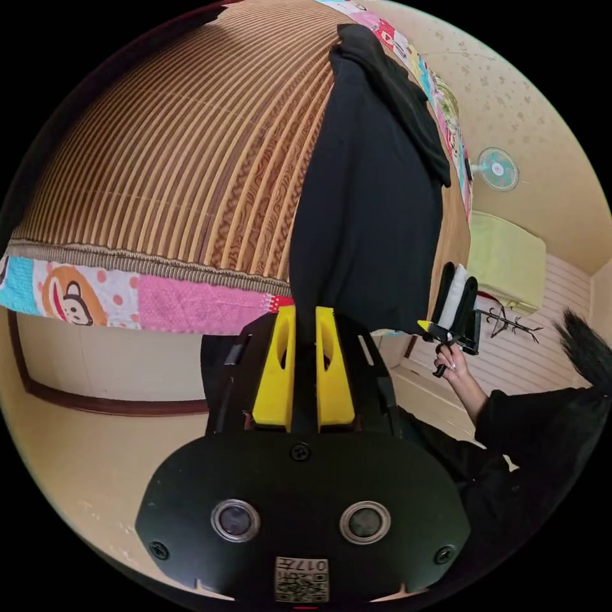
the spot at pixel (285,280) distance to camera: 0.259 m.
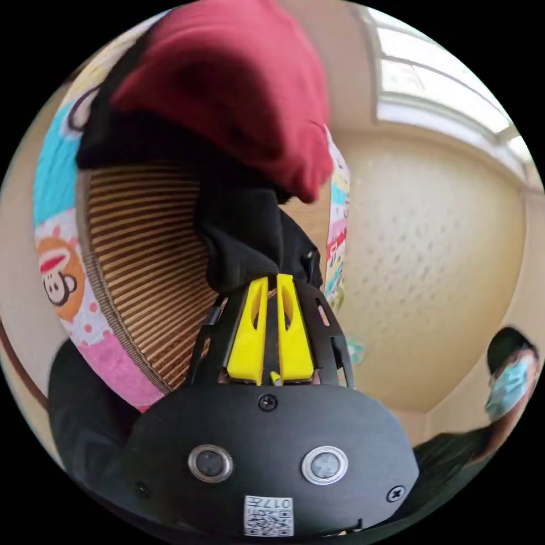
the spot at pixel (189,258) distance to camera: 0.259 m.
